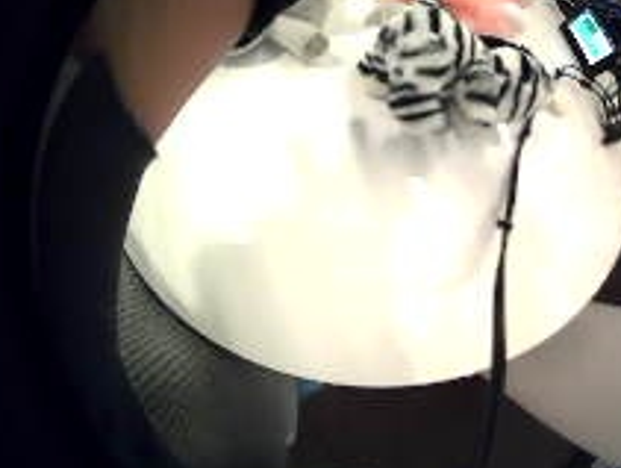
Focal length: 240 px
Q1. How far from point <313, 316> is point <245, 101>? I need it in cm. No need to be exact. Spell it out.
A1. eighteen centimetres

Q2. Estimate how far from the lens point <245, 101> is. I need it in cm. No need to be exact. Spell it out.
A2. nineteen centimetres

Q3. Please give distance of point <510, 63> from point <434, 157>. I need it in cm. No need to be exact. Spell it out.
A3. ten centimetres

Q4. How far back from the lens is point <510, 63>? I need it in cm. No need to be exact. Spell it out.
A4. nine centimetres

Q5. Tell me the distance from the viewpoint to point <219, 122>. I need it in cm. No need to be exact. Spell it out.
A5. nineteen centimetres

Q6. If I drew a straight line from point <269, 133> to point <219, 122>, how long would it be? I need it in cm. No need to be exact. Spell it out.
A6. five centimetres

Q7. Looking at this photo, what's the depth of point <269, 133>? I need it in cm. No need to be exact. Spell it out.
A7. nineteen centimetres

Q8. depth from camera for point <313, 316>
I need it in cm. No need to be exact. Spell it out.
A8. seventeen centimetres

